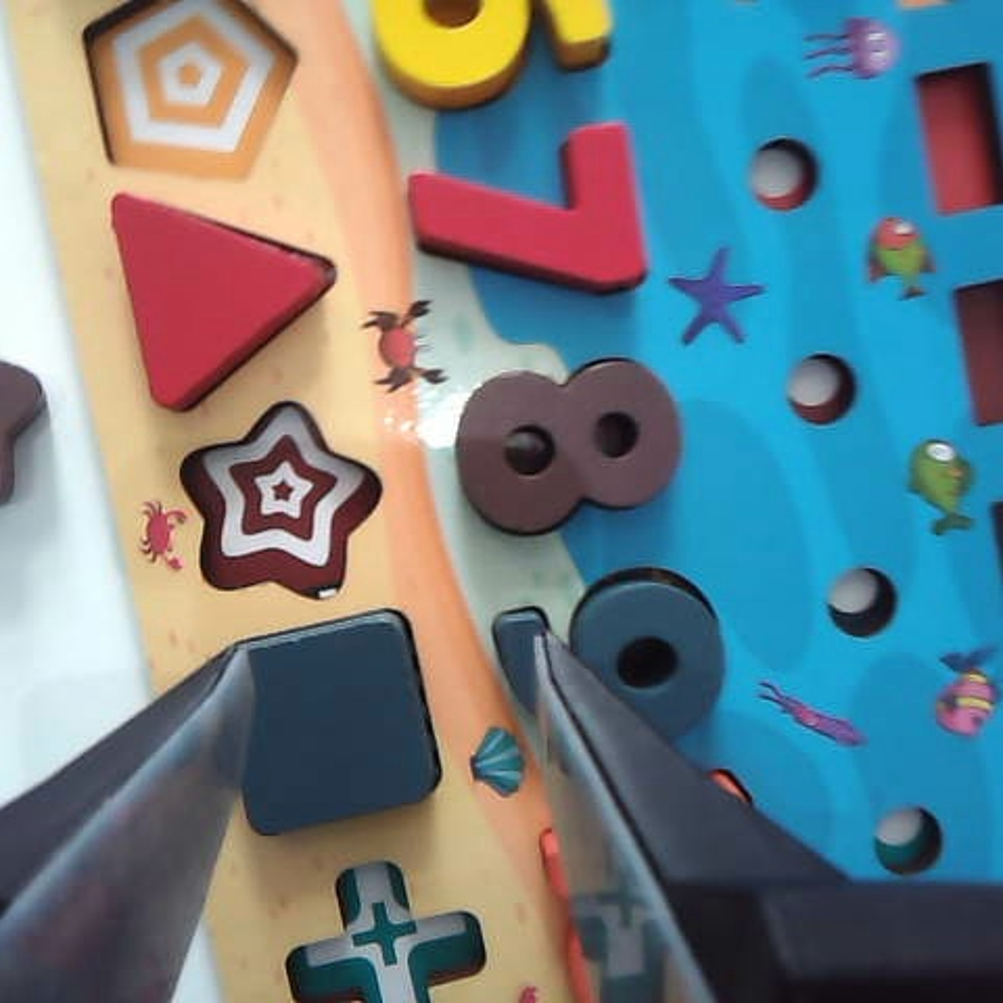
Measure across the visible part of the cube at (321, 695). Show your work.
Actual size ≈ 3.2 cm
Opposite edges: (307, 628), (349, 818)
Size in pixels = √((349 − 307)² + (818 − 628)²) = 195 px
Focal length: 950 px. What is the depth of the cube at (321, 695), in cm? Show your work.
Depth = focal length × actual size / size in pixels = 950 × 3.2 / 195 = 15.6 cm
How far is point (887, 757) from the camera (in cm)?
16.2
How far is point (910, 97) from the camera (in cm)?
15.9
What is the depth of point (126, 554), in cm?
15.8
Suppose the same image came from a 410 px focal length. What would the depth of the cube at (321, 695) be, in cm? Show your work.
Depth = focal length × actual size / size in pixels = 410 × 3.2 / 195 = 6.7 cm
